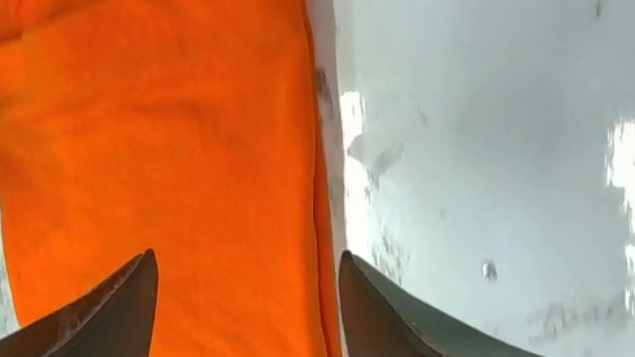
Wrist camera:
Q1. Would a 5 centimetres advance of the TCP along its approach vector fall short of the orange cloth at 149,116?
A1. Yes.

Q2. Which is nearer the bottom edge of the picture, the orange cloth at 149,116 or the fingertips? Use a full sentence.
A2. The fingertips are nearer the bottom of the picture than the orange cloth at 149,116.

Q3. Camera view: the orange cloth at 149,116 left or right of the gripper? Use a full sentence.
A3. With respect to the fingers, the orange cloth at 149,116 is located on the left.

